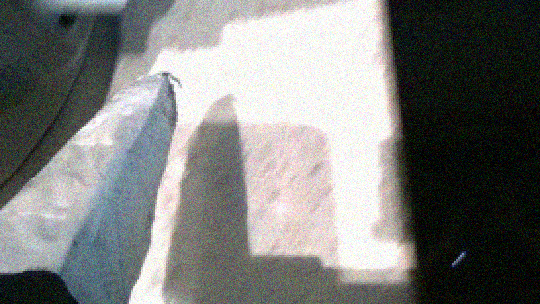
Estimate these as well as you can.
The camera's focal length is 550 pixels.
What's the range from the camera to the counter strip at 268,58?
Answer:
About 0.165 metres
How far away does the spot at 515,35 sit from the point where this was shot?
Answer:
About 0.150 metres
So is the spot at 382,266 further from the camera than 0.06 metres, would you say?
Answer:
Yes
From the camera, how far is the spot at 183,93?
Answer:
About 0.166 metres
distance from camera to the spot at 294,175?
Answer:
About 0.150 metres
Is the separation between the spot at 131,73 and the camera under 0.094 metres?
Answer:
No
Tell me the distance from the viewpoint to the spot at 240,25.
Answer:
About 0.171 metres
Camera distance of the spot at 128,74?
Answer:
About 0.172 metres
